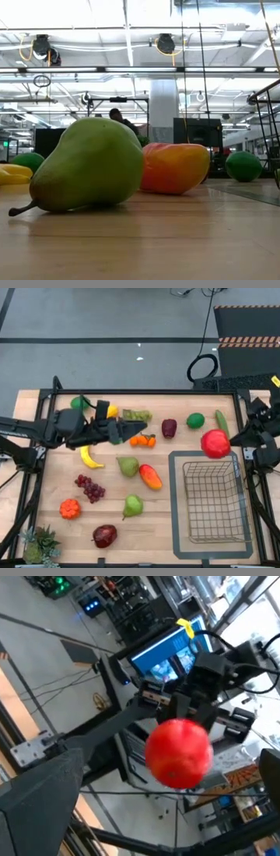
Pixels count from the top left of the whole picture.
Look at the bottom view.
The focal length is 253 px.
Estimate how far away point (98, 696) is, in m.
3.807
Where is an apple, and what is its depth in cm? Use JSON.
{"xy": [180, 752], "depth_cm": 26.8}
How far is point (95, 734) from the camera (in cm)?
61.5
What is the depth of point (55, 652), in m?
3.396
